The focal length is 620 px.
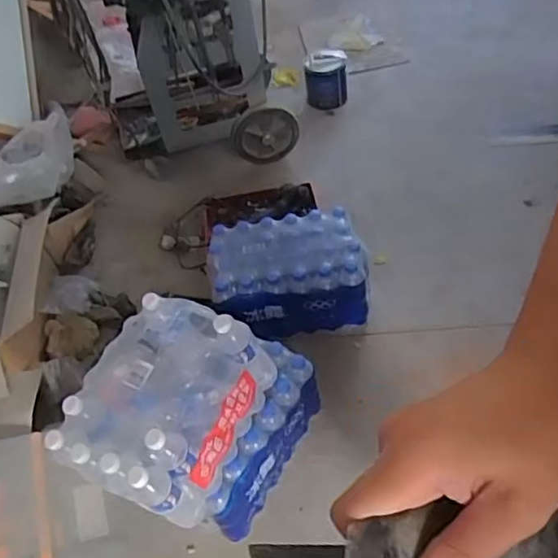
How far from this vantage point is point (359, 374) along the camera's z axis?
1.512 m

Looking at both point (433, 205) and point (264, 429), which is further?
point (433, 205)

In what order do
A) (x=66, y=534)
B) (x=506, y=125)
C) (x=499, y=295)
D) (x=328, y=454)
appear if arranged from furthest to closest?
1. (x=506, y=125)
2. (x=499, y=295)
3. (x=328, y=454)
4. (x=66, y=534)

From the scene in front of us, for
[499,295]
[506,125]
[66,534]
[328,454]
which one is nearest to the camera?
[66,534]

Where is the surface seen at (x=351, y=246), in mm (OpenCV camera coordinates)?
(173, -77, 1465)

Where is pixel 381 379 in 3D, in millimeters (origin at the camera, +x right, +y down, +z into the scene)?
(253, 246, 1512)

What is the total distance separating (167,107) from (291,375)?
3.196ft

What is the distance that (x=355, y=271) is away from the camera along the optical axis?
1.450 m

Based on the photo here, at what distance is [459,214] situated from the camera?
6.008ft

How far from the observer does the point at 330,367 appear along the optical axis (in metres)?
1.509

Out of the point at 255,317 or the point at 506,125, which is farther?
the point at 506,125

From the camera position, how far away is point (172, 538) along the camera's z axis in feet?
4.147

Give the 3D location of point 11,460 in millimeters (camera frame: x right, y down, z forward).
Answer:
(-529, 360, 1240)

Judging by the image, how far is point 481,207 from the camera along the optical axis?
183.5cm

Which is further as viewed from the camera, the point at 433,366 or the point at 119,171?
the point at 119,171

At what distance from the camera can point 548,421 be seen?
26.7 centimetres

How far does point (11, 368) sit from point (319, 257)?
74.8 centimetres

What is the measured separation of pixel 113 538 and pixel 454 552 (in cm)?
111.4

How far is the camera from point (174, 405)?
1.124 m

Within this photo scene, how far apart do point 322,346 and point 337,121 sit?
90.0 cm

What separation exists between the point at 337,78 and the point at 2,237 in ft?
3.793

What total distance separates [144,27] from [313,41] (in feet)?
2.927

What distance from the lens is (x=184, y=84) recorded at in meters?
1.813
